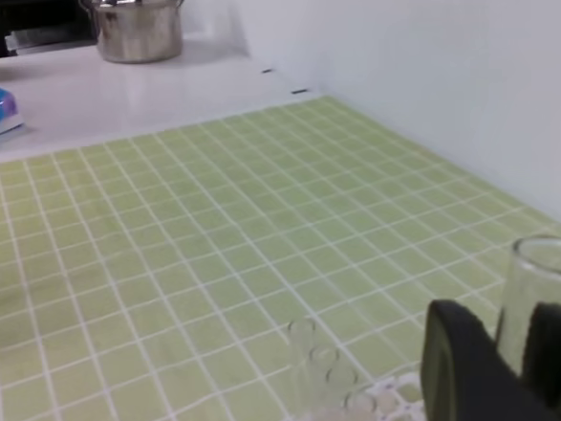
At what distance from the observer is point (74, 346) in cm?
51.5

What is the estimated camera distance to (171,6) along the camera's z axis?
128.6cm

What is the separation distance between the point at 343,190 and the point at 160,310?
310 millimetres

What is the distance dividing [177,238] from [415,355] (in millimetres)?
300

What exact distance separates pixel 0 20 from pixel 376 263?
1.460 m

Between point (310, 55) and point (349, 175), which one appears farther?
point (310, 55)

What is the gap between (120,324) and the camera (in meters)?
0.540

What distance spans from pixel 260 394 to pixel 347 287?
16.3cm

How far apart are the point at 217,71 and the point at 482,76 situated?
0.644 m

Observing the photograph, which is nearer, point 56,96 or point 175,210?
point 175,210

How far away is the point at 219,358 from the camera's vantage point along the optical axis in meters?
0.502

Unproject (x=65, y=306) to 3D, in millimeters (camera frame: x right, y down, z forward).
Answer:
(-208, 93, 563)

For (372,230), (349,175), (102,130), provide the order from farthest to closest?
1. (102,130)
2. (349,175)
3. (372,230)

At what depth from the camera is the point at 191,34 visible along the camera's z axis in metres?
1.514

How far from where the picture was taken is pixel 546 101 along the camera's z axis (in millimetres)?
672

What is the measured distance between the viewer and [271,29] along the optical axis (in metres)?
1.220

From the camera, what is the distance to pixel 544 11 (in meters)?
0.643

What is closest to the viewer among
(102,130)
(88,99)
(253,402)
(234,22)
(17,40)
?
(253,402)

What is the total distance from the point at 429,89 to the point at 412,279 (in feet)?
1.156

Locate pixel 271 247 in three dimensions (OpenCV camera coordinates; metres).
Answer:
(-0.010, 0.041, 0.650)

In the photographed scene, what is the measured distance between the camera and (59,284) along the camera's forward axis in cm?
59.4

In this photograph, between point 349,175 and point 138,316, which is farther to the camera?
point 349,175

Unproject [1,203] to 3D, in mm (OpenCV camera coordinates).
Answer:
(-354, -9, 742)
